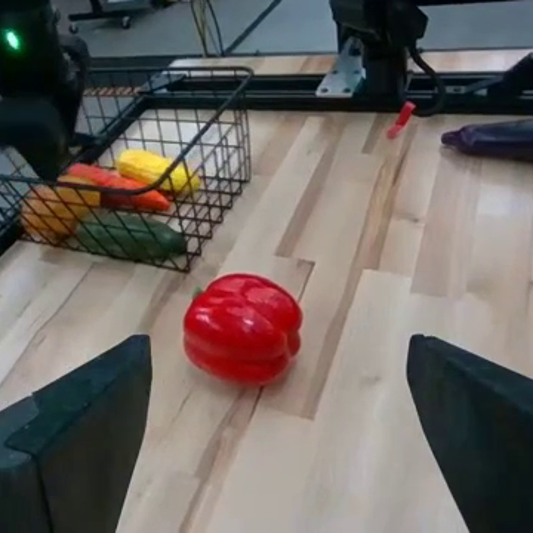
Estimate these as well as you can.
Prompt: Forward distance along the approach axis, fingertips to the red pepper at x=245, y=316? I need it in inches. Digits only.
Response: 8.2

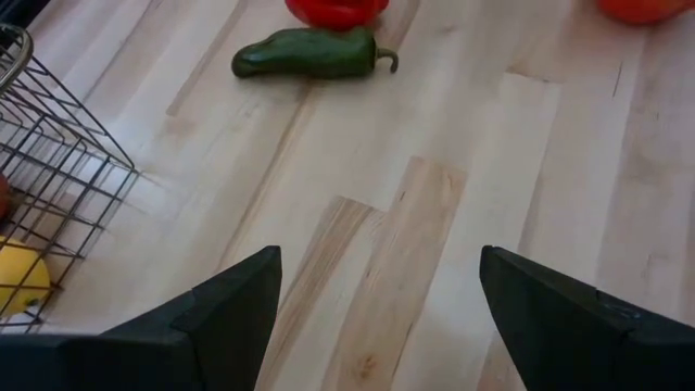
Prompt: Forward distance along the approach axis, fingertips to the yellow lemon at x=17, y=259? I need it in inches. Digits only.
Response: 4.5

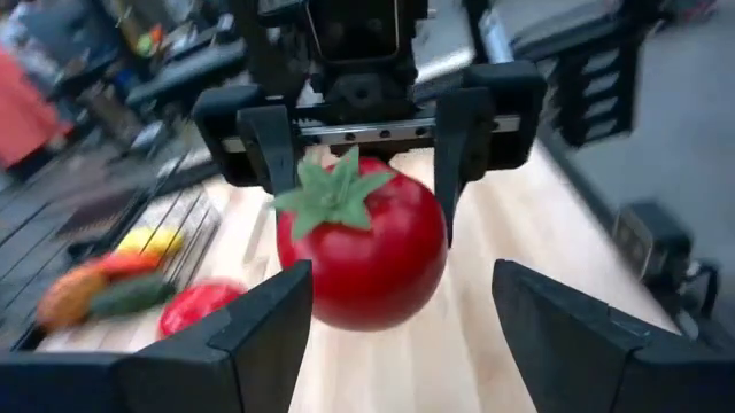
Prompt: Forward distance along the approach axis, fingertips to the red tomato at x=204, y=297? I need it in inches. Digits only.
Response: 8.3

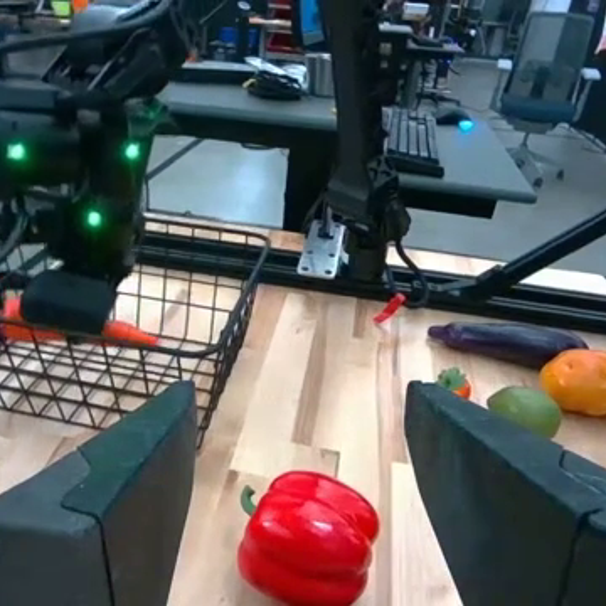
Prompt: Forward distance along the approach axis, fingertips to the basket at x=78, y=379? I need it in inches. Digits only.
Response: 13.6

